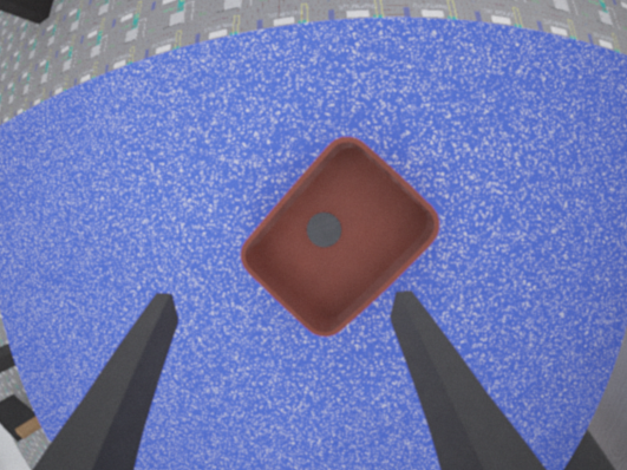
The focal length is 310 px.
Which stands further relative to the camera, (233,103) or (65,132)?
(65,132)

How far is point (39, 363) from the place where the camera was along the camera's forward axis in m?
0.330

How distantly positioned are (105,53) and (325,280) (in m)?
1.516

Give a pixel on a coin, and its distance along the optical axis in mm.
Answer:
(324, 229), 209 mm

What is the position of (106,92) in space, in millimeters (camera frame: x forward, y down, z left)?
(234, -139, 202)

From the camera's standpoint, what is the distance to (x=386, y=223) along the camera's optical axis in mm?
203

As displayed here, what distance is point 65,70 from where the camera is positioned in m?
1.081

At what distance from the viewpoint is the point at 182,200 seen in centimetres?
23.2

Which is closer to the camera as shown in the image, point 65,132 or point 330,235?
point 330,235

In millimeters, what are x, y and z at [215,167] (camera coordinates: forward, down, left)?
(223, -51, 74)

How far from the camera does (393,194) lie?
20.0 centimetres

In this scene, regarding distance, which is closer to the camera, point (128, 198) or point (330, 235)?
point (330, 235)

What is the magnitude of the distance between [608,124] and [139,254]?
1.379ft

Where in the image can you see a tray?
[360,248]

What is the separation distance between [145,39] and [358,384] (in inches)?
55.06

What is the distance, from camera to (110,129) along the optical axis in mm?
238

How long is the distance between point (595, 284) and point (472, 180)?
0.147 meters

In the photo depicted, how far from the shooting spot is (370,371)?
224 millimetres

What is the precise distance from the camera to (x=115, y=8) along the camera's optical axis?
3.220 ft
